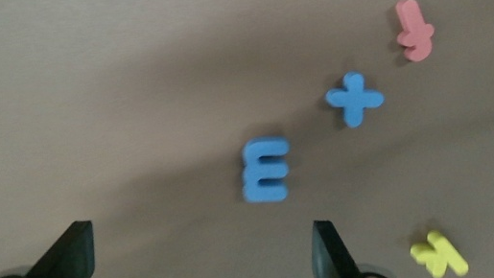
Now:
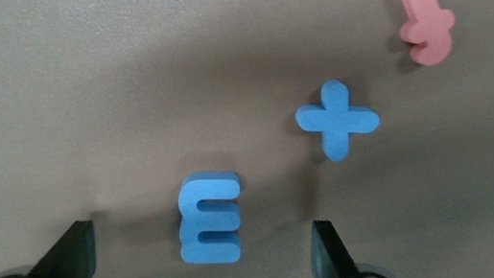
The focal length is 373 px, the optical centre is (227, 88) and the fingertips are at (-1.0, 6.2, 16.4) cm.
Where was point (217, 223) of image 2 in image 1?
[271, 173]
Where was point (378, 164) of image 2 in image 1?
[381, 129]
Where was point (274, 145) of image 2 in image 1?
[310, 116]
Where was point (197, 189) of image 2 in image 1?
[258, 148]
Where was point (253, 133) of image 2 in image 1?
[294, 108]
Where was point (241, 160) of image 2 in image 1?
[287, 127]
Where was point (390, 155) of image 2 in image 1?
[390, 123]
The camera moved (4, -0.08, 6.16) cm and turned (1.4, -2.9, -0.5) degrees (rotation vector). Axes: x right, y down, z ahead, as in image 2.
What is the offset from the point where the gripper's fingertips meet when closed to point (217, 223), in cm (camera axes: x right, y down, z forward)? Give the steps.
Same point in image 1: (271, 173)
Lens distortion: small
Corrected for the turn = (271, 173) rotated by (-1.4, 2.9, 0.5) degrees = (290, 184)
Disparity in x = 290 − 217 = 73 px
Pixels from centre = 290 − 227 = 63 px
Depth = (focal length × move right − pixels from centre × move ahead) / disparity = (373 × 4 − 63 × 6.16) / 73 = (1492 − 388.08) / 73 = 1103.92 / 73 = 15.1 cm
Right of the camera = (x − centre x) × depth / focal length = (217 − 227) × 15.1 / 373 = -0.4 cm
Down from the camera = (y − centre y) × depth / focal length = (223 − 88) × 15.1 / 373 = 5.5 cm
Offset = (right, down, depth) − fingertips = (-0.4, 5.5, 15.1) − (-1.0, 6.2, 16.4) = (0.6, -0.7, -1.3) cm
Between the fingers? yes
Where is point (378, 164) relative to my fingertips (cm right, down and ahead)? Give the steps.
Same point in image 1: (381, 129)
Lens distortion: small
Corrected for the turn = (381, 129) rotated by (-1.4, 2.9, 0.5) degrees = (404, 141)
Disparity in x = 404 − 378 = 26 px
Pixels from centre = 404 − 227 = 177 px
Depth = (focal length × move right − pixels from centre × move ahead) / disparity = (373 × 4 − 177 × 6.16) / 26 = (1492 − 1090.32) / 26 = 401.68 / 26 = 15.4 cm
Right of the camera = (x − centre x) × depth / focal length = (378 − 227) × 15.4 / 373 = 6.2 cm
Down from the camera = (y − centre y) × depth / focal length = (164 − 88) × 15.4 / 373 = 3.1 cm
Offset = (right, down, depth) − fingertips = (6.2, 3.1, 15.4) − (-1.0, 6.2, 16.4) = (7.2, -3.1, -1.0) cm
Between the fingers? no
